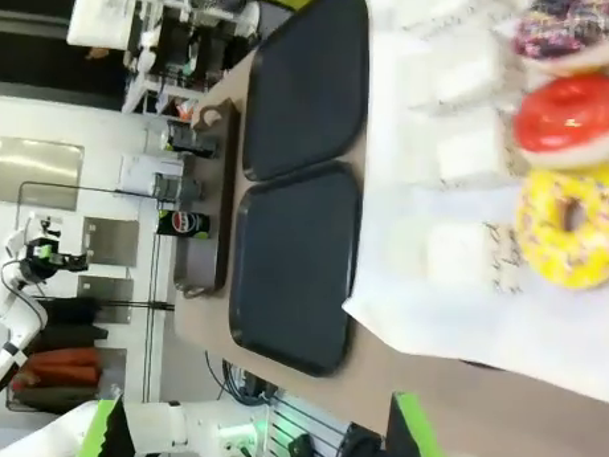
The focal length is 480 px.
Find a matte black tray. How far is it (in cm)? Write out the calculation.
Pixel: (297, 221)
Endpoints: (284, 363), (302, 172)
Apparent size = sqrt((302 - 284)^2 + (363 - 172)^2) = 192 px
Actual size ≈ 26.2 cm
Distance from the camera = focal length * actual size / apparent size = 480 * 26.2 / 192 = 65.5 cm
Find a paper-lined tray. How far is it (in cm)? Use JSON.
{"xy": [597, 342], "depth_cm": 24.7}
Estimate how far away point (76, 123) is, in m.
4.074
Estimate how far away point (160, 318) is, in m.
4.366
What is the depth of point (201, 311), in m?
1.024
